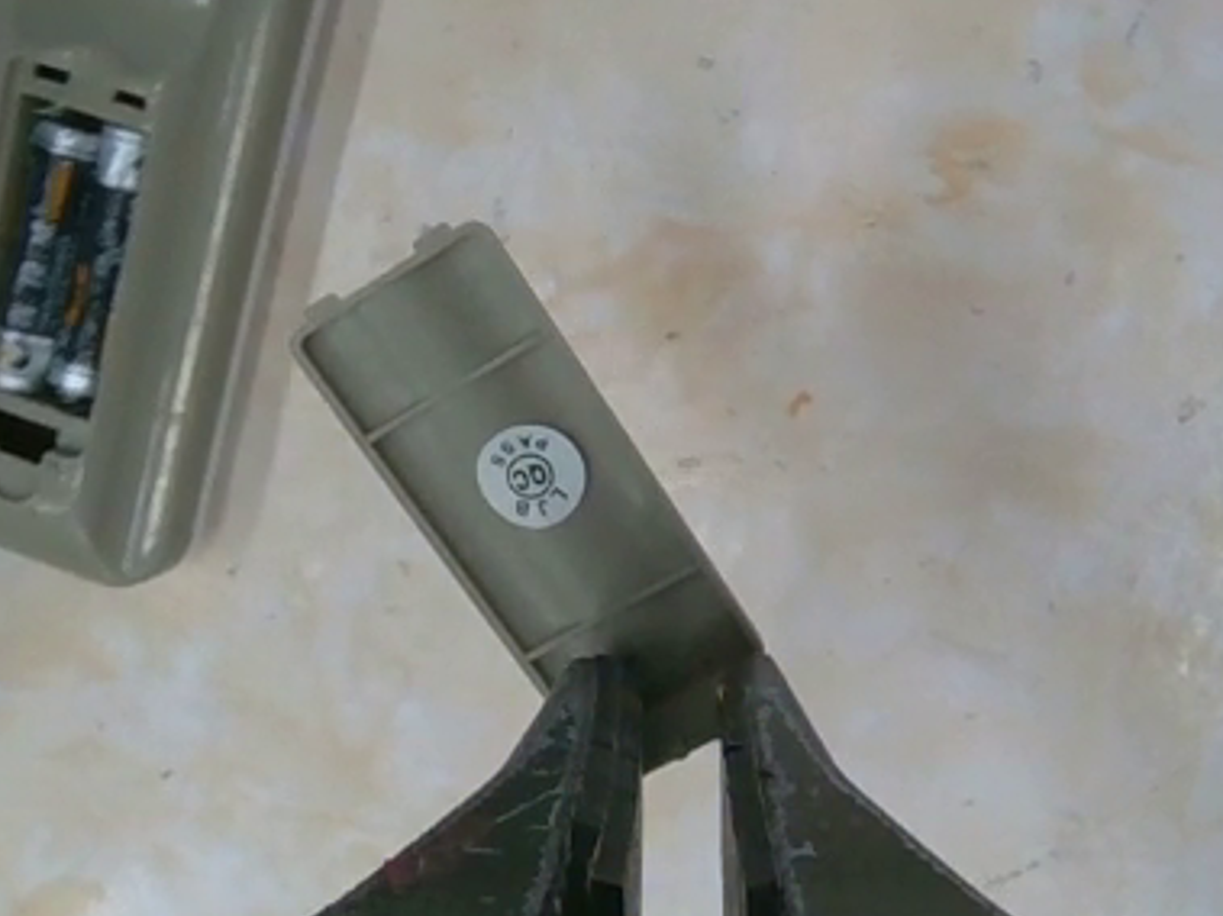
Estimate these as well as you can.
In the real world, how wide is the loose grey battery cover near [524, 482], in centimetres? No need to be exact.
roughly 2cm
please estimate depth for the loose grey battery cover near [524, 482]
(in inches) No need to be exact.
roughly 6in
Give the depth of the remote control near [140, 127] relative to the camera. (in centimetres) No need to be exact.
roughly 20cm
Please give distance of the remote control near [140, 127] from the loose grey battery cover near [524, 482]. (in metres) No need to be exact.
roughly 0.10m
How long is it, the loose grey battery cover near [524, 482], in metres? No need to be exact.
roughly 0.06m
